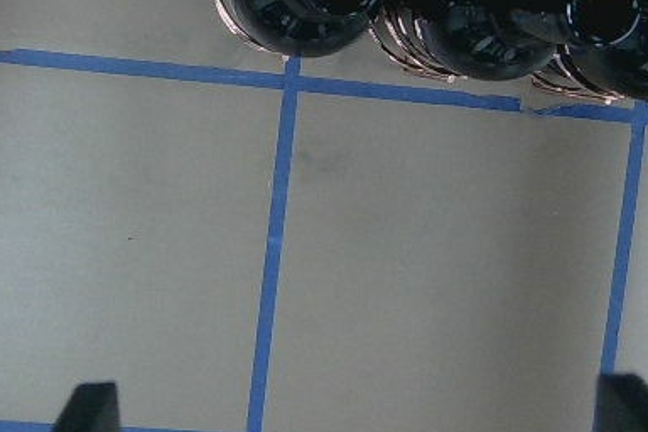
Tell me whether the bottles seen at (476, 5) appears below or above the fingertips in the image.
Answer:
above
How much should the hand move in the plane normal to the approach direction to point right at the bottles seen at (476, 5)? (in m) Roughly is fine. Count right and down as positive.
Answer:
0.07, -0.08
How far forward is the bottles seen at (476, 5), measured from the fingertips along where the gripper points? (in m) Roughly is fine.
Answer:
0.18
